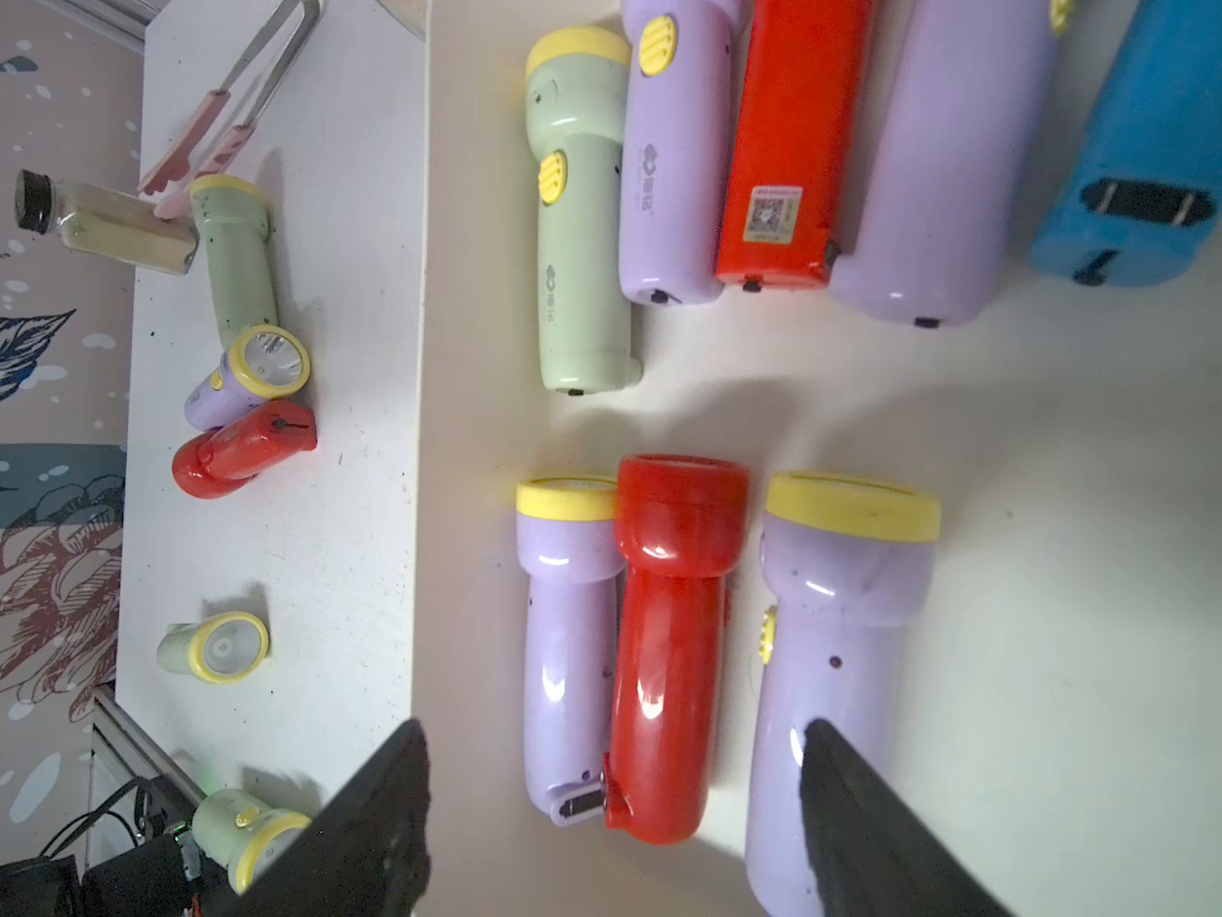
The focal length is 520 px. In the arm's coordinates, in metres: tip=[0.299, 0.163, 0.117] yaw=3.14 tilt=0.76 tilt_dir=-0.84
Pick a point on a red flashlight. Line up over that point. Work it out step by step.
Red flashlight: at (683, 498)
Spot straight below the gripper: (777, 626)
Gap right in the image ~ -0.017 m
Gap up in the image ~ 0.042 m
Image right, in the arm's axes = (cos(yaw), sin(yaw)) = (cos(3.14), sin(3.14)) = (-1.000, 0.002)
Image up, in the arm's axes = (-sin(yaw), cos(yaw)) = (-0.002, -1.000)
Move = gap right * image right + gap up * image up = -0.017 * (-1.000, 0.002) + 0.042 * (-0.002, -1.000) = (0.017, -0.042) m
New position = tip + move = (0.299, 0.163) + (0.017, -0.042) = (0.316, 0.121) m
Distance to move = sqrt(0.017**2 + (-0.042)**2) = 0.045 m
Lined up already (within 0.02 m)? 0.045 >= 0.02, so no
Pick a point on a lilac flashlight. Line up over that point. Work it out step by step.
Lilac flashlight: at (683, 33)
Spot straight below the gripper: (777, 626)
Gap right in the image ~ -0.014 m
Gap up in the image ~ 0.181 m
Image right, in the arm's axes = (cos(yaw), sin(yaw)) = (cos(3.14), sin(3.14)) = (-1.000, 0.002)
Image up, in the arm's axes = (-sin(yaw), cos(yaw)) = (-0.002, -1.000)
Move = gap right * image right + gap up * image up = -0.014 * (-1.000, 0.002) + 0.181 * (-0.002, -1.000) = (0.014, -0.181) m
New position = tip + move = (0.299, 0.163) + (0.014, -0.181) = (0.313, -0.018) m
Distance to move = sqrt(0.014**2 + (-0.181)**2) = 0.182 m
Lined up already (within 0.02 m)? 0.182 >= 0.02, so no
